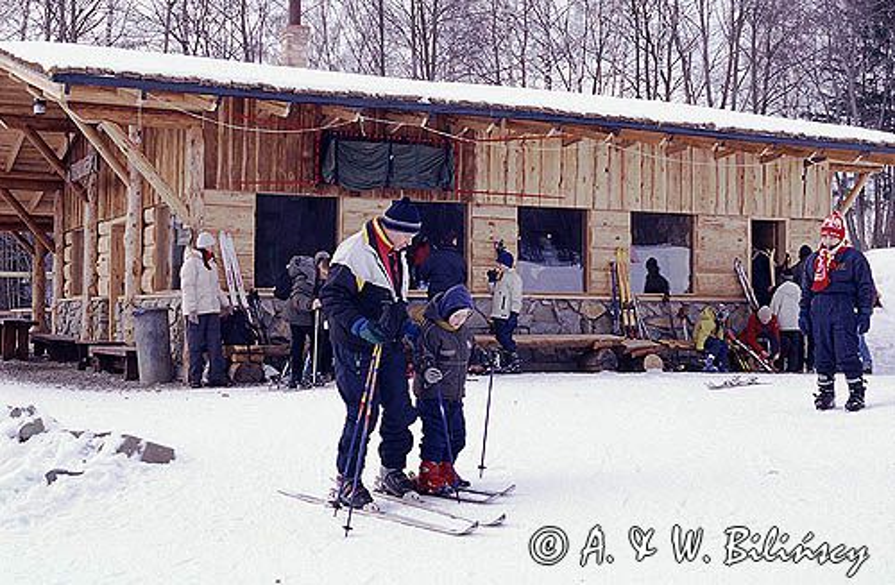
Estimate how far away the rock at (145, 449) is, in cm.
741.8
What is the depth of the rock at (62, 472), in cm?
672.7
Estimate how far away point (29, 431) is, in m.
7.555
